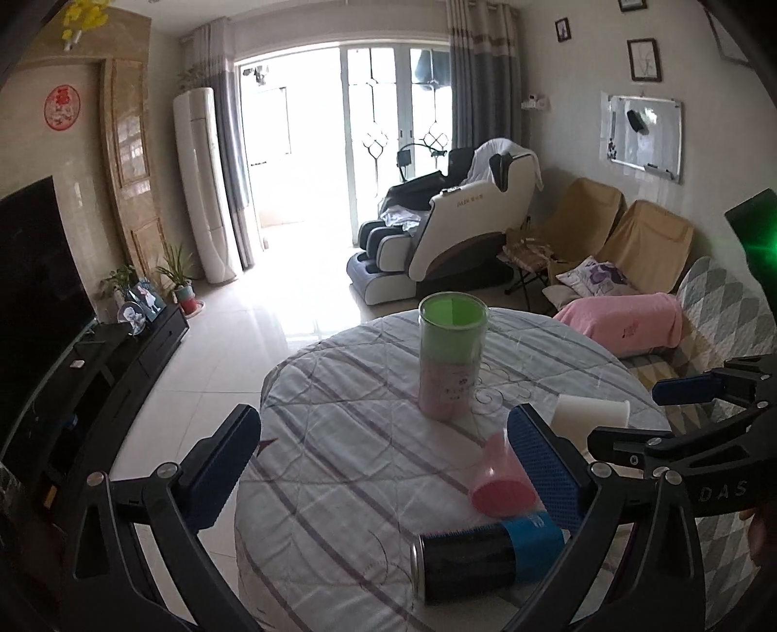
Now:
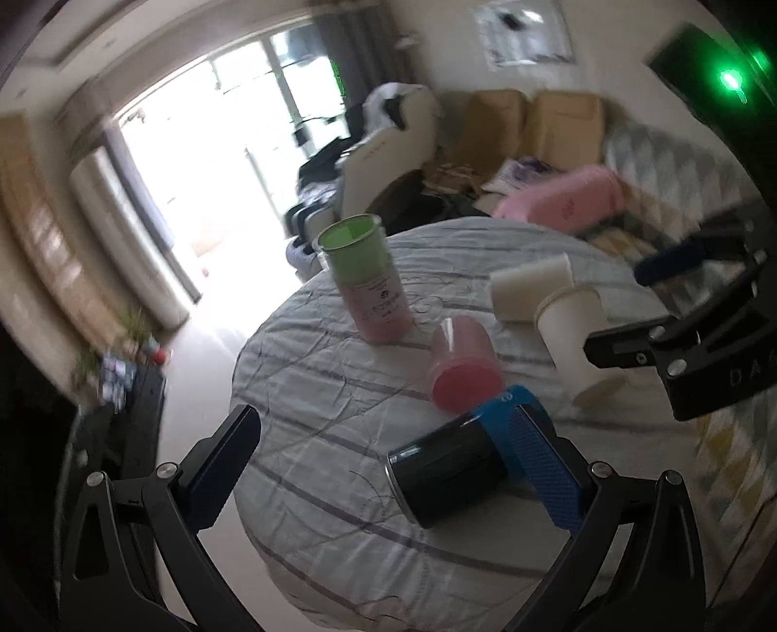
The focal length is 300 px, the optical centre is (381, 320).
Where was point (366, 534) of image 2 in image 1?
[363, 590]
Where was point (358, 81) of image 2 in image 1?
[474, 125]
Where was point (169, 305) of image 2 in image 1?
[219, 261]
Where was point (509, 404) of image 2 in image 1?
[539, 530]
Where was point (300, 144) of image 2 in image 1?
[401, 164]
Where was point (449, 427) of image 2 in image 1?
[483, 532]
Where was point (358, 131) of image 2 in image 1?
[460, 174]
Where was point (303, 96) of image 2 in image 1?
[419, 120]
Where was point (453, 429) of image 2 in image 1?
[487, 536]
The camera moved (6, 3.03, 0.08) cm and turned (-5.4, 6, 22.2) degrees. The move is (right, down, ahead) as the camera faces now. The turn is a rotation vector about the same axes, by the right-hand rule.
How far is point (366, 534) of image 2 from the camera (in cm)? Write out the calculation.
Match in image 1: (363, 590)
Lens distortion: too large to triangulate
Estimated depth ≈ 19.0 cm
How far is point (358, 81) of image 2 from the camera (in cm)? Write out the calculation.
Match in image 1: (474, 125)
Lens distortion: too large to triangulate
Estimated depth ≈ 191.8 cm
